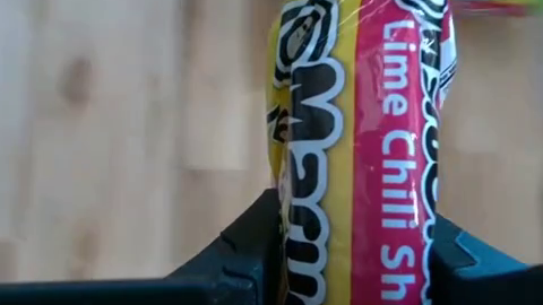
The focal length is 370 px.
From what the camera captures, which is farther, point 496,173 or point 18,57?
point 18,57

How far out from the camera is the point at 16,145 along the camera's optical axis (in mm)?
241

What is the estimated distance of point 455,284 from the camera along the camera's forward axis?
0.06 metres

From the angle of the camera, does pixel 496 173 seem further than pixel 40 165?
No

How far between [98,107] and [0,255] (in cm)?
10.5

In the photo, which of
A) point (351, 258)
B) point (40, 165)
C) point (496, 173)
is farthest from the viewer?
point (40, 165)

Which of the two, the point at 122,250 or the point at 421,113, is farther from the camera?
the point at 122,250

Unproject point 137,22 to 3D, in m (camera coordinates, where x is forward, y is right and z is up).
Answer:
(0.245, -0.088, 0.086)

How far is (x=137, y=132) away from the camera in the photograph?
9.21 inches

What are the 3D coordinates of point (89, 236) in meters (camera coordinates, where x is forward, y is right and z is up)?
(0.228, -0.108, -0.050)

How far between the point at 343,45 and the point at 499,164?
0.19 m

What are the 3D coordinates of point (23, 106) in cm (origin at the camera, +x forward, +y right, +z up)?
(24.4, -15.9, 3.0)

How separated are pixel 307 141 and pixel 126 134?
0.631 feet

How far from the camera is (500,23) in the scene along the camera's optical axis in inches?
8.63

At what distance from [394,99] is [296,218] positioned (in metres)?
0.03

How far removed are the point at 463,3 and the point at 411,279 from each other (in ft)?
0.63

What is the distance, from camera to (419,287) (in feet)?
0.20

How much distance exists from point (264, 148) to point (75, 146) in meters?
0.12

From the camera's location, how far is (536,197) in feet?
0.67

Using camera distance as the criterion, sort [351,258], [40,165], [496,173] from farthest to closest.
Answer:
[40,165] > [496,173] > [351,258]

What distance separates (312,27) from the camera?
0.07 meters

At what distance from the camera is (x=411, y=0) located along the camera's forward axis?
0.07 meters

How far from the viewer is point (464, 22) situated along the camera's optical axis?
0.22m
